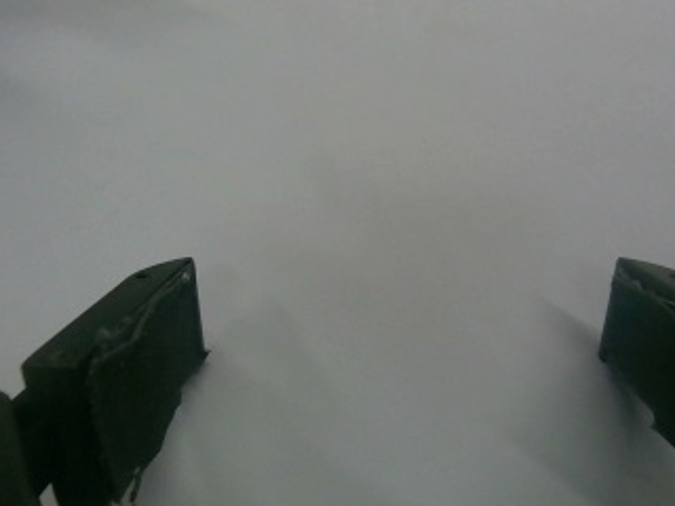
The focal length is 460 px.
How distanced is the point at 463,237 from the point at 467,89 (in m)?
0.066

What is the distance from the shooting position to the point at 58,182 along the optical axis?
140mm

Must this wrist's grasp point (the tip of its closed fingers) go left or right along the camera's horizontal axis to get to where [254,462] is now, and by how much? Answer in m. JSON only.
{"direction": "left", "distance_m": 0.031}

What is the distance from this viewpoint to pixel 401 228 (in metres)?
0.121

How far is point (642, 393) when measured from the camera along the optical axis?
74mm

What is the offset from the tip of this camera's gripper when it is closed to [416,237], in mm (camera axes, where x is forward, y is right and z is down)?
(8, 6, -11)

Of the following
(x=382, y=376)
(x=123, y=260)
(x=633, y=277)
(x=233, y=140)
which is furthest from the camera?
(x=233, y=140)

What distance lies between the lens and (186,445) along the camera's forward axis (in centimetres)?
9.3

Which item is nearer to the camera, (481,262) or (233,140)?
(481,262)

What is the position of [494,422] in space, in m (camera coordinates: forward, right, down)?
(0.091, 0.032, 0.034)

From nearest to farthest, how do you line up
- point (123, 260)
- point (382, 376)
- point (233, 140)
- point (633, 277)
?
point (633, 277), point (382, 376), point (123, 260), point (233, 140)

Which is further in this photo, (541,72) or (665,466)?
(541,72)

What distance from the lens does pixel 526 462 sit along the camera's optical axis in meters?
0.086

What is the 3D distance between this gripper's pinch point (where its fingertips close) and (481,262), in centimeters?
2.2

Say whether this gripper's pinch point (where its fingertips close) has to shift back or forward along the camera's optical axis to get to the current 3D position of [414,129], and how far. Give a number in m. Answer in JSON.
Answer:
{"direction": "forward", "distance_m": 0.033}

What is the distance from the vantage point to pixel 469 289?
0.109m

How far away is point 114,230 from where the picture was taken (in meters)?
0.126

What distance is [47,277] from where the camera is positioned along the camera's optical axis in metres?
0.119

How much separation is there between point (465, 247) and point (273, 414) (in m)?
0.061

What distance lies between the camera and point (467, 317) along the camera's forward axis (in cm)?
10.5

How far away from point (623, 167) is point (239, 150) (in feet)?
0.380

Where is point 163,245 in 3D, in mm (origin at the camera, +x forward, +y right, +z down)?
(122, -45, -2)

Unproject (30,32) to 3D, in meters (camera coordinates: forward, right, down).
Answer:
(0.194, -0.126, -0.091)

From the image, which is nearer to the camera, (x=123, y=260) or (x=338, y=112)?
(x=123, y=260)

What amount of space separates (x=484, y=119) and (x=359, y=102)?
4.2 cm

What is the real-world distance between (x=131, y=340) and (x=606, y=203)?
0.398ft

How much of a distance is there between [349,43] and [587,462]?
0.521ft
